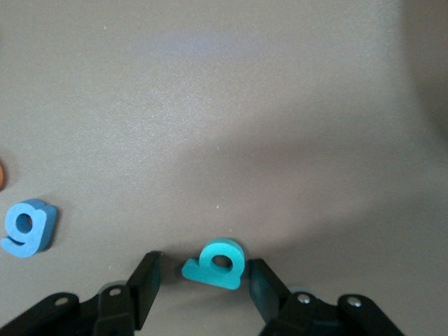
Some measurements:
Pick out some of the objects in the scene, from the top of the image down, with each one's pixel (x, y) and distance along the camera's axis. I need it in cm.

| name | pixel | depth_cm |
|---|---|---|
| blue foam letter | [29, 224] | 15.8 |
| blue foam letter | [204, 270] | 14.3 |

